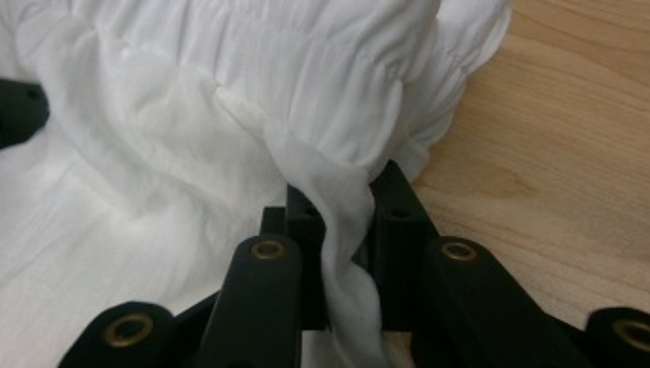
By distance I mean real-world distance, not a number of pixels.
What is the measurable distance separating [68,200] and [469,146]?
0.359ft

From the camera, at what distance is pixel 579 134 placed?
4.74 inches

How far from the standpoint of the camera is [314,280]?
7.9 centimetres

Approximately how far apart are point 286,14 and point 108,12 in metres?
0.054

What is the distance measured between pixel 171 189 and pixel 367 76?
5.3 centimetres

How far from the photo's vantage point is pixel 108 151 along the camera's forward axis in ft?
0.318

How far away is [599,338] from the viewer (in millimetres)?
57

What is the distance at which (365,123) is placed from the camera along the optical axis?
87mm

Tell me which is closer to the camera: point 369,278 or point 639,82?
point 369,278

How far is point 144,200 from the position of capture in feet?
0.314

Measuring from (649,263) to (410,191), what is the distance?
6.6 centimetres

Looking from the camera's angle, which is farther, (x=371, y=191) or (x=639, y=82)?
(x=639, y=82)

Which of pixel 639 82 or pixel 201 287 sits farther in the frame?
pixel 639 82

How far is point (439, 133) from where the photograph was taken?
10.7 centimetres

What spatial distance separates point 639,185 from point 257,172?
99 millimetres

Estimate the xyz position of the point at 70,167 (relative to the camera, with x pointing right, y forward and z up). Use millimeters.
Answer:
(-66, 102, 4)

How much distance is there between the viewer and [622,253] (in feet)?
0.347

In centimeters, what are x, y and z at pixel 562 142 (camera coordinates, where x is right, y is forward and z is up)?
(6.7, 12.0, 1.2)

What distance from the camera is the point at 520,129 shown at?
123 millimetres

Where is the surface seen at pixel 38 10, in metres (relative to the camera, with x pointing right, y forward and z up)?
(-0.081, 0.109, 0.049)

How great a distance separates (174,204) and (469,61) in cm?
8.0
